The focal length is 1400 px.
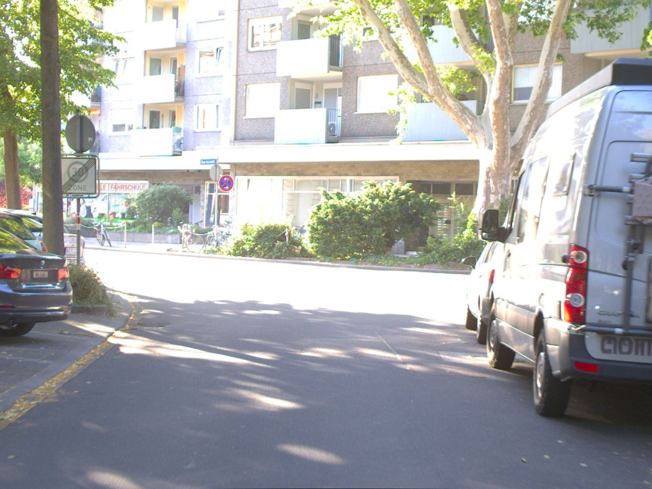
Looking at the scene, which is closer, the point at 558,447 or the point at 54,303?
the point at 558,447

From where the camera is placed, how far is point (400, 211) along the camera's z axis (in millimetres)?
42081

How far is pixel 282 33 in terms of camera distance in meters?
60.9

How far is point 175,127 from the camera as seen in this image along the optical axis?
71.5 m

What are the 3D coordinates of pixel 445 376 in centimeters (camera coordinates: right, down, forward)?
(119, 130, 1392)

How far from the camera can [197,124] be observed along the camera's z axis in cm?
7133

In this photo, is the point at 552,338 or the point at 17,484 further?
the point at 552,338

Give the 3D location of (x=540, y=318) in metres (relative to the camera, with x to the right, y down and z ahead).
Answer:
(1.85, 0.63, 11.99)

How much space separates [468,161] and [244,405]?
3960 centimetres

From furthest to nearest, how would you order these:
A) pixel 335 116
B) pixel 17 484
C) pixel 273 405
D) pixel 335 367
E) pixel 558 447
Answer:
pixel 335 116
pixel 335 367
pixel 273 405
pixel 558 447
pixel 17 484

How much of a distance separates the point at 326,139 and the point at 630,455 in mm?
45661

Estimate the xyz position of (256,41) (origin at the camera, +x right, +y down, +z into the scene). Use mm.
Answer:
(-2935, -8577, 59313)

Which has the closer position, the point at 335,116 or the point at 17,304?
the point at 17,304

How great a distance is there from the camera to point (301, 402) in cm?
1162

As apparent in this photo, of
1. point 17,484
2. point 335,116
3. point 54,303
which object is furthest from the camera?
point 335,116

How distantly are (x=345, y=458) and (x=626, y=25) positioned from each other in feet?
103

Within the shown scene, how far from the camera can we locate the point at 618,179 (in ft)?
33.5

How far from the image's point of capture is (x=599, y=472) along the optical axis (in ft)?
29.4

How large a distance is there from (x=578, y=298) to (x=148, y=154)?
2574 inches

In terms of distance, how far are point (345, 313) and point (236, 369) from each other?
325 inches

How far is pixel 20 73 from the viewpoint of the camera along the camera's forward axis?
31528 millimetres

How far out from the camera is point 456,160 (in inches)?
1980

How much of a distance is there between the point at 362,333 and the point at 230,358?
13.1ft
